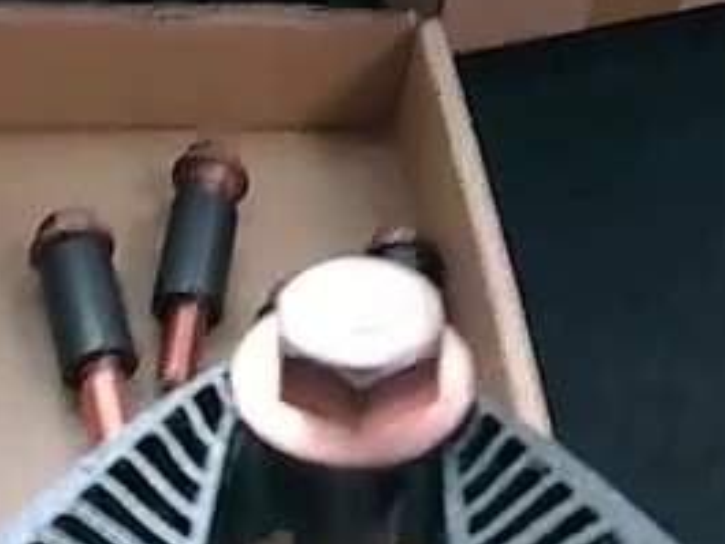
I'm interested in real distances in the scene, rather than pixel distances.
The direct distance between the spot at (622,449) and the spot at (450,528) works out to 22 cm.
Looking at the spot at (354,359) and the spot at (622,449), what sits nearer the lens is the spot at (354,359).
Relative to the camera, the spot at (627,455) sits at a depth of 30 cm.
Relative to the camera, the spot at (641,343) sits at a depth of 33 cm.
